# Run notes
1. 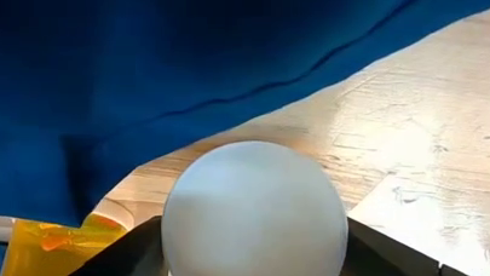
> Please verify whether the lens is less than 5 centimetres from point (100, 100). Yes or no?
no
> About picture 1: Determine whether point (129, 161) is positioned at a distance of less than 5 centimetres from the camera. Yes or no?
no
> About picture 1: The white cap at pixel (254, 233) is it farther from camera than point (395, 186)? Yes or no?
no
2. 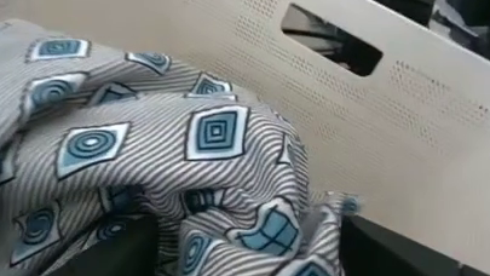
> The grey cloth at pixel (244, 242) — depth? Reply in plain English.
Estimated at 9.7 centimetres.
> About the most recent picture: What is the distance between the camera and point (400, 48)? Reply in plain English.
That's 29.5 centimetres.
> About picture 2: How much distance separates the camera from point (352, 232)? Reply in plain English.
I'd estimate 10.0 centimetres.
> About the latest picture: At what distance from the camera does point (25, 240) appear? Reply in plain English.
Close to 10.4 centimetres.
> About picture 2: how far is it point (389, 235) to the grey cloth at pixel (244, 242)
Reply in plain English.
Straight line: 3.5 centimetres.
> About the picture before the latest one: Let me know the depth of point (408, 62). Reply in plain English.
Somewhere near 8.1 centimetres.
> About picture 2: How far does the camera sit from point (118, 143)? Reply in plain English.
Depth: 10.6 centimetres.
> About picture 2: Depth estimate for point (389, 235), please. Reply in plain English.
The depth is 9.3 centimetres.
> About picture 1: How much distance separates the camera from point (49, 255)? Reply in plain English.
13.2 centimetres.
